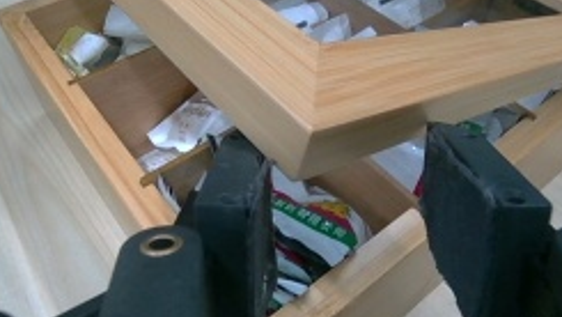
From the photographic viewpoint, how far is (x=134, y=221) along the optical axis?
0.590ft

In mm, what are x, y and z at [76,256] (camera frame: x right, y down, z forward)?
(-99, 47, 250)

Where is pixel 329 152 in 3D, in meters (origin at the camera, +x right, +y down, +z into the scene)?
(0.008, -0.001, 0.084)

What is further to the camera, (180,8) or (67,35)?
(67,35)

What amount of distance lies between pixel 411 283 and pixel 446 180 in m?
0.120

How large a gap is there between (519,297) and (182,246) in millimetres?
49

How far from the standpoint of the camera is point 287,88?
0.084 metres

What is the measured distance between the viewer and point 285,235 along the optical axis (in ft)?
0.538

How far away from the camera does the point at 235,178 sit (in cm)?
7.7

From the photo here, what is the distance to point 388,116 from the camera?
8.8 cm

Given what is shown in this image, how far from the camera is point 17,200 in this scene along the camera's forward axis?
272mm

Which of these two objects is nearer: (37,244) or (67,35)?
(37,244)

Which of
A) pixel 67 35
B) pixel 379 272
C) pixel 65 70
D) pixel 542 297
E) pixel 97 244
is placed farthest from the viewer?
pixel 67 35

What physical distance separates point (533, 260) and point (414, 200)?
4.26 inches

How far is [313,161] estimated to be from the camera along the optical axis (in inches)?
3.29

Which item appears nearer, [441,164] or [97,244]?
[441,164]

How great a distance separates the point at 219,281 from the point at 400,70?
55mm

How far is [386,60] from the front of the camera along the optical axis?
0.100m

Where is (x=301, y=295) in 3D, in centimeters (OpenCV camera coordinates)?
(0.6, 4.1, 15.3)

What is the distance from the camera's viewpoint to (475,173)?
0.076 meters

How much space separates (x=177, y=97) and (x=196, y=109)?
0.020 m

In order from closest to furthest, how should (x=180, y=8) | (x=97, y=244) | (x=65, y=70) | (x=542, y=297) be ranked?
(x=542, y=297) < (x=180, y=8) < (x=65, y=70) < (x=97, y=244)
